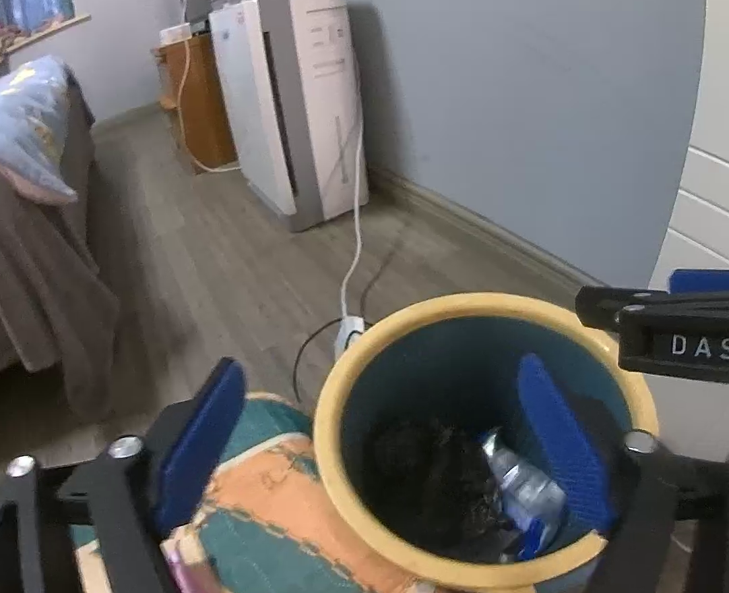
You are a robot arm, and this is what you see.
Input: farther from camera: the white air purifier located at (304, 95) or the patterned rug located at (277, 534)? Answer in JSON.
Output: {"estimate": "white air purifier"}
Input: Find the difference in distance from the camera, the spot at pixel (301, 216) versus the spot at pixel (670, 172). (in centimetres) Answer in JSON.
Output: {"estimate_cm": 55.8}
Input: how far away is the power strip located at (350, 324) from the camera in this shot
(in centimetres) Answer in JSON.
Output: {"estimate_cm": 64.9}
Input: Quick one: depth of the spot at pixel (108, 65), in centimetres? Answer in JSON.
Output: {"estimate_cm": 219.3}
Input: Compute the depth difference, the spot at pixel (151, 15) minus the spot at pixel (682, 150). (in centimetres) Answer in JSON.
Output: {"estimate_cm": 175.6}
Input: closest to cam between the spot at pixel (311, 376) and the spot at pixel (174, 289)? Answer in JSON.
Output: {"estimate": "spot at pixel (311, 376)"}
